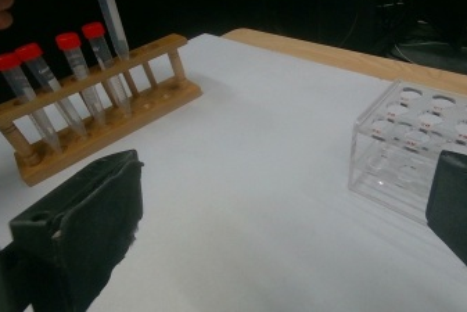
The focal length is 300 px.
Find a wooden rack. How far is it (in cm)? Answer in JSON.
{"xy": [168, 93], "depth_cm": 43.1}
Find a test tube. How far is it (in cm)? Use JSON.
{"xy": [6, 61], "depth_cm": 28.8}
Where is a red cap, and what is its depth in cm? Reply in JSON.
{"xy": [93, 29], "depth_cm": 32.7}
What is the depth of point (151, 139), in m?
0.376
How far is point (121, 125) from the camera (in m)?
0.385
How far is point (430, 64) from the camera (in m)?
1.611
